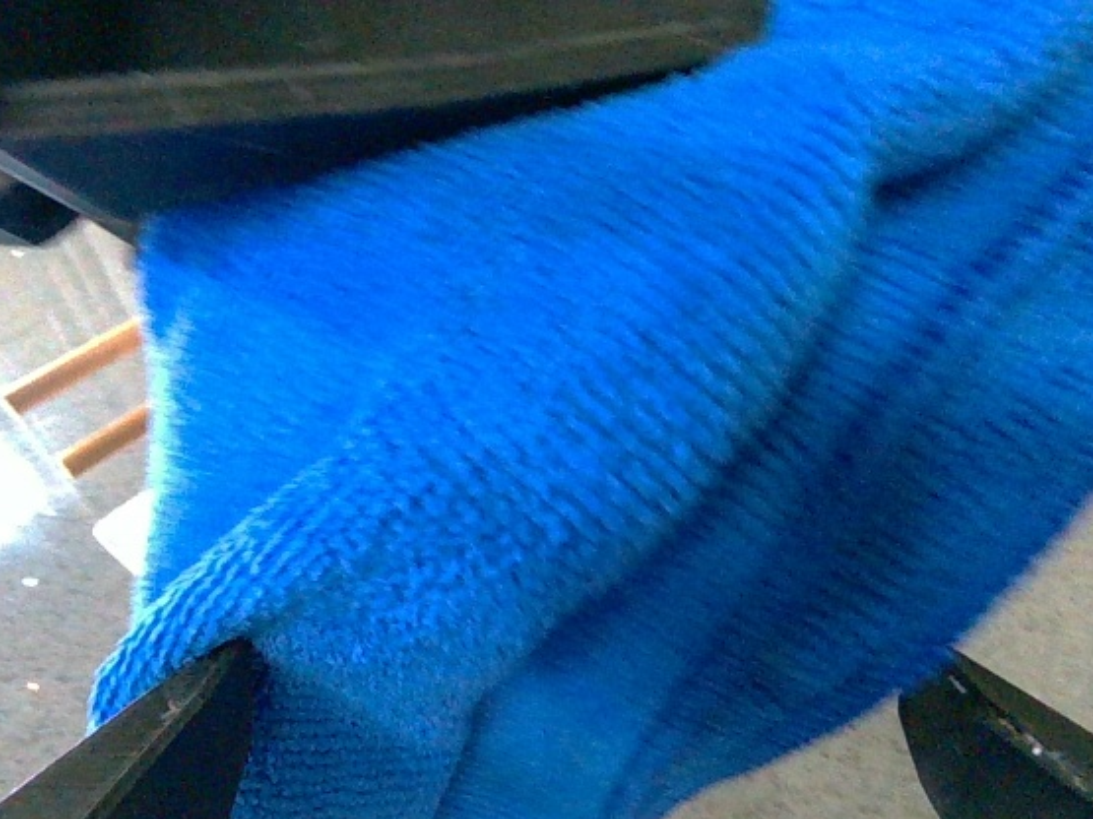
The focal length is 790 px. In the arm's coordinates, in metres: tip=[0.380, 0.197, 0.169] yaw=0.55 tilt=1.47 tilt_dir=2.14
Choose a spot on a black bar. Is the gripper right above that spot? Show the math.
Black bar: at (318, 69)
Where the gripper would land: (558, 657)
Gap right in the picture: about -0.011 m
Gap up in the picture: about 0.015 m
Picture right, in the arm's axes = (cos(yaw), sin(yaw)) = (cos(0.55), sin(0.55)) = (0.853, 0.523)
Picture up, in the arm's axes = (-sin(yaw), cos(yaw)) = (-0.523, 0.853)
Move = gap right * picture right + gap up * picture up = -0.011 * (0.853, 0.523) + 0.015 * (-0.523, 0.853) = (-0.017, 0.007) m
New position = tip + move = (0.380, 0.197) + (-0.017, 0.007) = (0.363, 0.204) m
Distance to move = sqrt((-0.017)^2 + 0.007^2) = 0.018 m
Lined up (within 0.02 m)? 0.018 < 0.02, so yes
